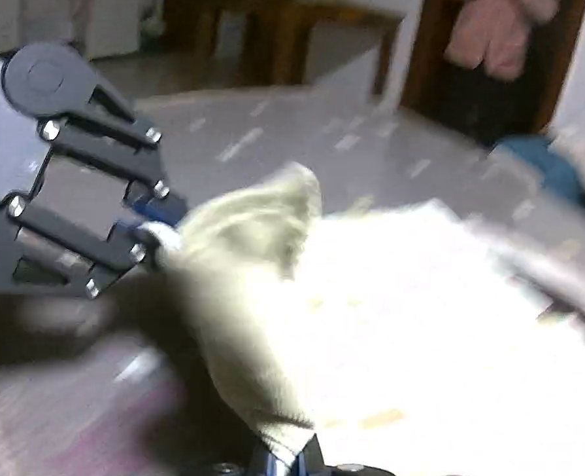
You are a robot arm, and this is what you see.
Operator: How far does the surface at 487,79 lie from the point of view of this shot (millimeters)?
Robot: 2451 mm
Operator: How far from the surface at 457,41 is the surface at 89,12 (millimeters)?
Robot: 3072 mm
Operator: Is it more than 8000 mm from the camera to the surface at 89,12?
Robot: No
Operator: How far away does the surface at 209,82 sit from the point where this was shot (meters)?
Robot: 3.450 m
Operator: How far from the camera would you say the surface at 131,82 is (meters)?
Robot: 3.347 m
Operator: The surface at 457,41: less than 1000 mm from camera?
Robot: No
